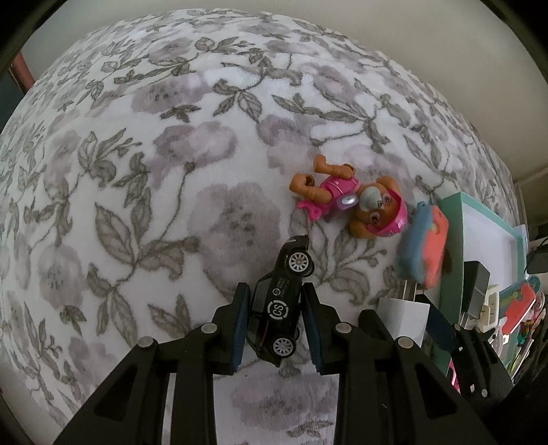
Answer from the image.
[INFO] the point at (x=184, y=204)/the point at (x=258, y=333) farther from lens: the point at (x=184, y=204)
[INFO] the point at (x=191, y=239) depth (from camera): 13 centimeters
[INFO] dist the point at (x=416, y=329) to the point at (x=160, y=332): 18 centimeters
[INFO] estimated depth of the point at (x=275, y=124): 15 centimeters
